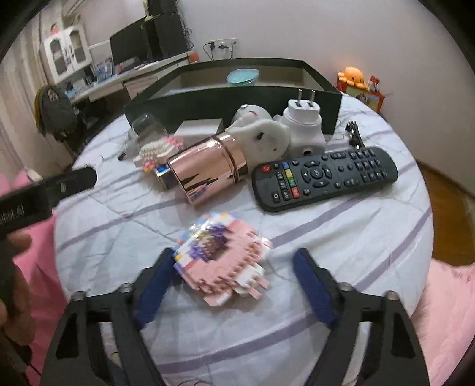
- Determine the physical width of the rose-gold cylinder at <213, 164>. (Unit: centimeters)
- 5.1cm wide.
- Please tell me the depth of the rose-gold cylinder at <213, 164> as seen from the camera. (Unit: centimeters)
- 12.9cm from the camera.
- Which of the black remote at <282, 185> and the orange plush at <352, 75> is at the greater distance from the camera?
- The orange plush is the more distant one.
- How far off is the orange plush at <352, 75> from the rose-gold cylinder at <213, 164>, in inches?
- Somewhere around 48.8in.
